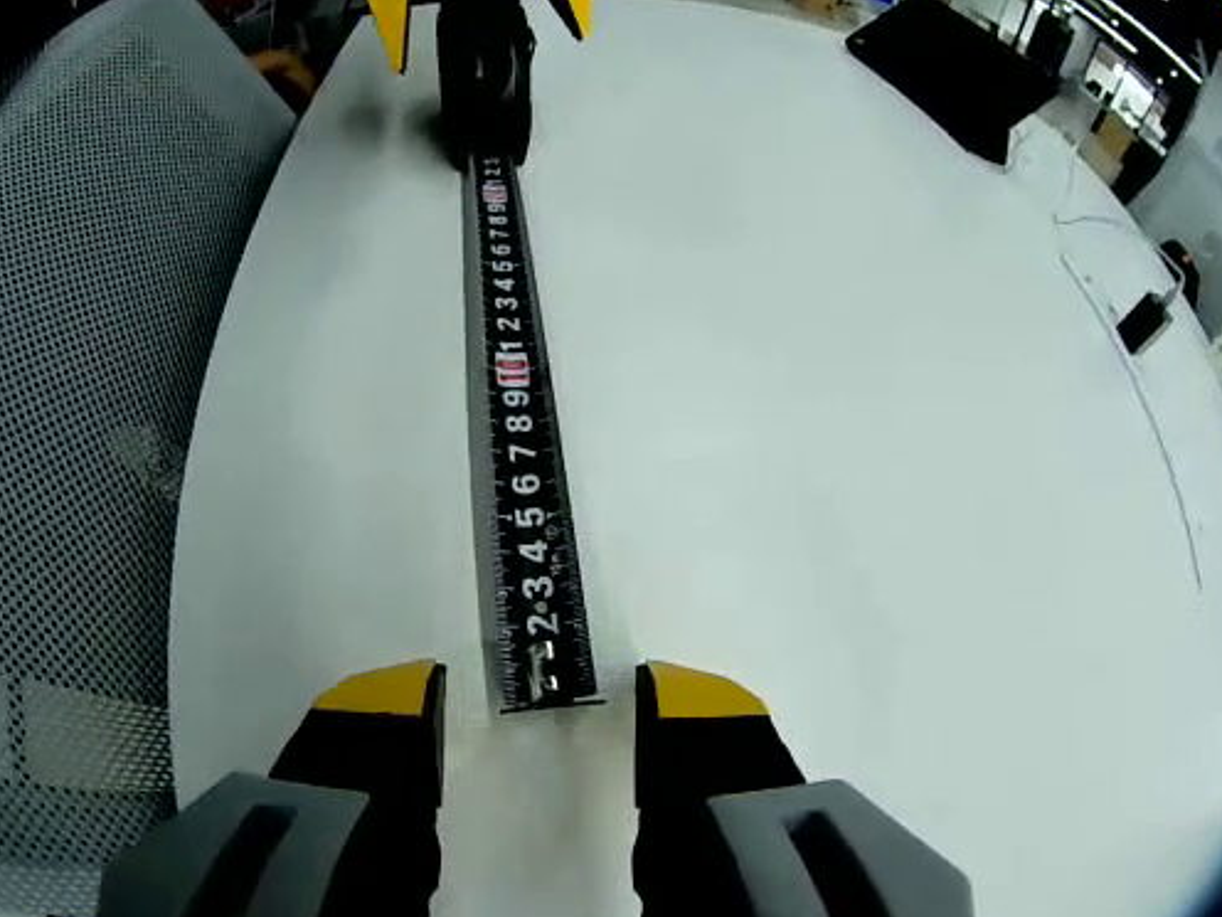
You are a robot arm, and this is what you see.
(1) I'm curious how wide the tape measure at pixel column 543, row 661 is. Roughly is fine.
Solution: The tape measure at pixel column 543, row 661: about 3 centimeters.
